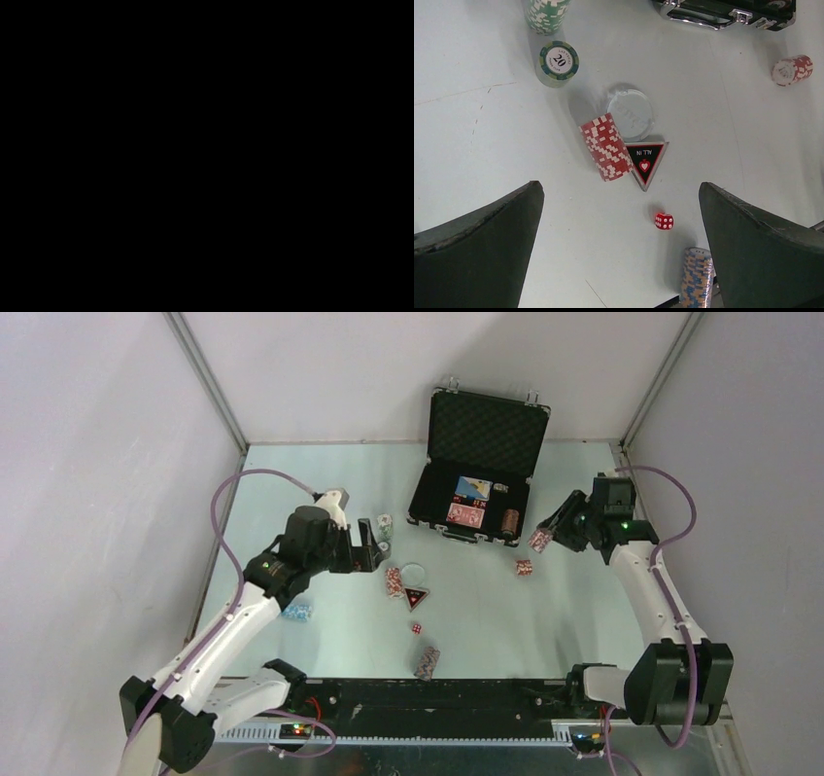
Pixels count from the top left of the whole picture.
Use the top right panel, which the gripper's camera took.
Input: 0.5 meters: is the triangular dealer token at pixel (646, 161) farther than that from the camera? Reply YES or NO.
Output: NO.
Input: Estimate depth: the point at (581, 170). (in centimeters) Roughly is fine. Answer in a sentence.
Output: From the lens, the point at (581, 170) is about 32 centimeters away.
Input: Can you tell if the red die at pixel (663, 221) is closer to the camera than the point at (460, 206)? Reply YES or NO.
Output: NO.
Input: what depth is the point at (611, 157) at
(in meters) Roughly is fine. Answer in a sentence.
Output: The camera sees the point at (611, 157) at a depth of 0.29 meters.
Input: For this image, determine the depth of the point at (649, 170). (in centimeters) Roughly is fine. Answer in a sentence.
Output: The point at (649, 170) is at a depth of 34 centimeters.
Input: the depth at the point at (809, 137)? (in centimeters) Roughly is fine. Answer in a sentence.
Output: The point at (809, 137) appears at a camera distance of 46 centimeters.
